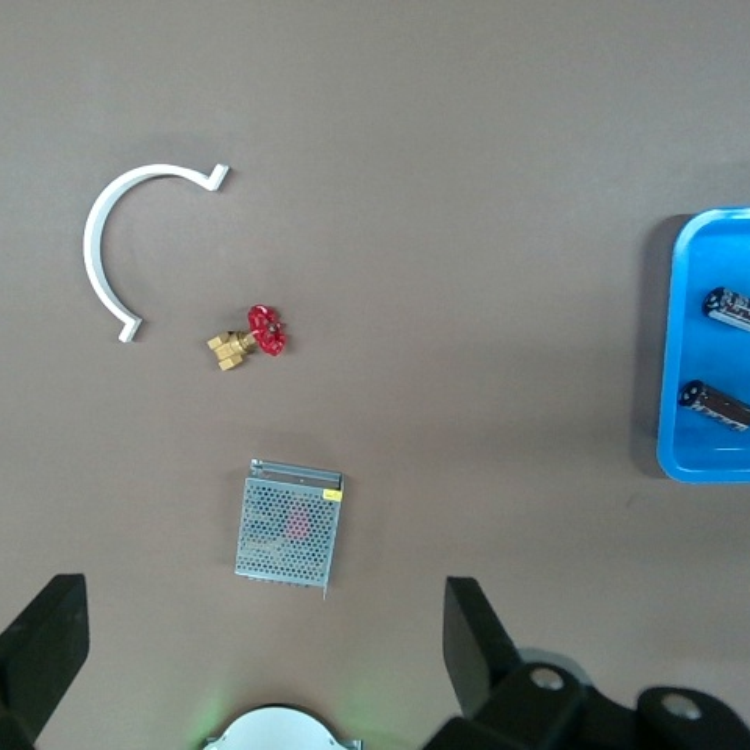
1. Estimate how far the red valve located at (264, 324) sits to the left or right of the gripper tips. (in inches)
left 1.1
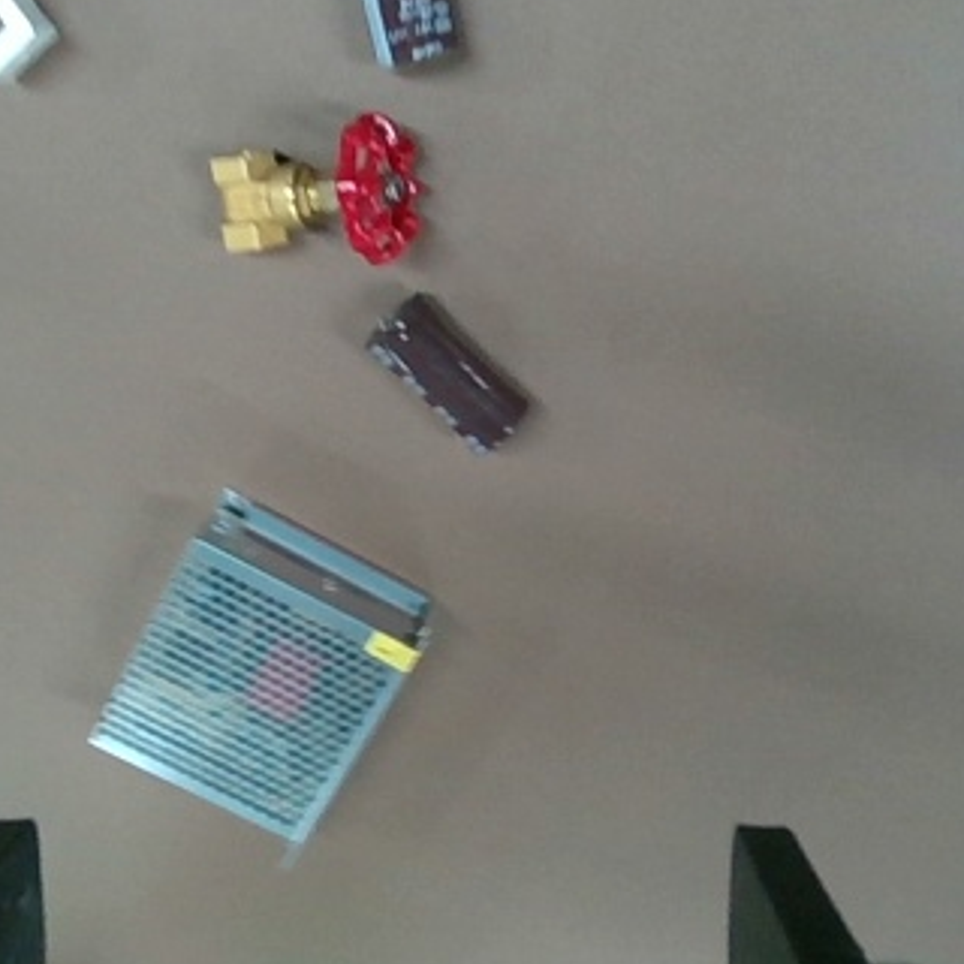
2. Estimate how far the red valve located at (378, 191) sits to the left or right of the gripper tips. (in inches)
left 0.7
